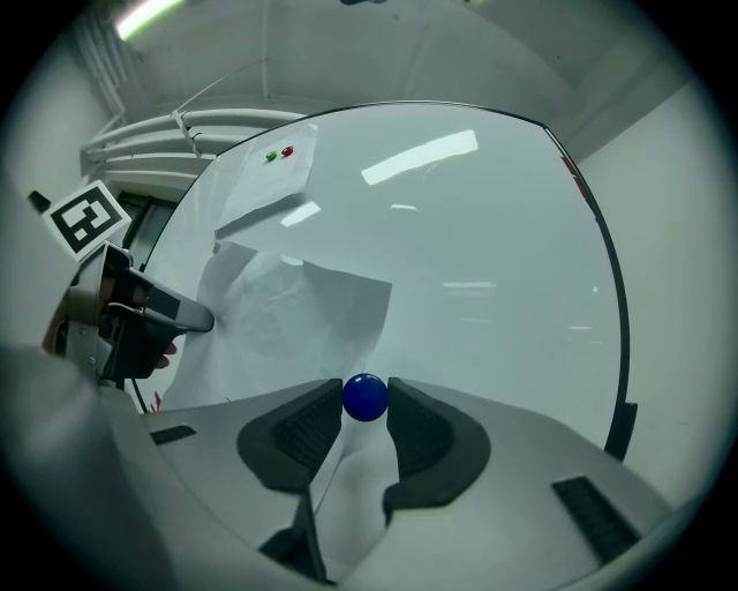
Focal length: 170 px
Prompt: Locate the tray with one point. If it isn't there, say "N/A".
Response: N/A

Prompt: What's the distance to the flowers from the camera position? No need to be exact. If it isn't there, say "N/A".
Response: N/A

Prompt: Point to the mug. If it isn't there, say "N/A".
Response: N/A

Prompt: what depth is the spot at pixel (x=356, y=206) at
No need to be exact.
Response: 197 mm

